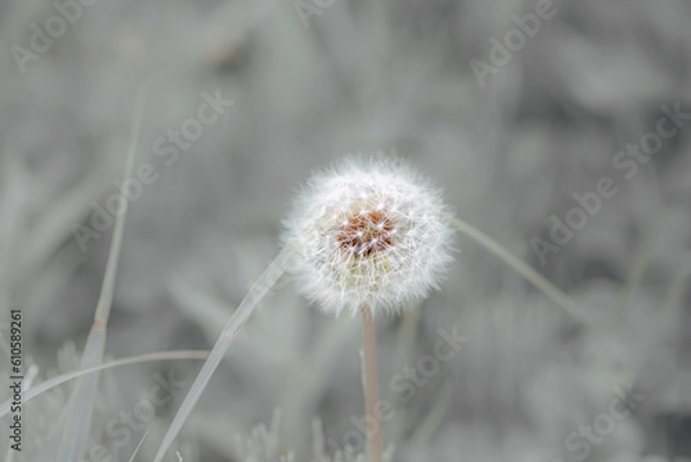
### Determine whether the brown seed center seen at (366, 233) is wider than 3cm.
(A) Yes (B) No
B

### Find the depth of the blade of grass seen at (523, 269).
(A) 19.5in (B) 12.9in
B

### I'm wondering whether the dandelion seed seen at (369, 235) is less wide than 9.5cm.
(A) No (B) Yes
B

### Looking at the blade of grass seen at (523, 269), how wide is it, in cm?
0.3cm

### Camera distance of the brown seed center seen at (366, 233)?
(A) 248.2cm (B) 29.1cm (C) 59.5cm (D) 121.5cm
B

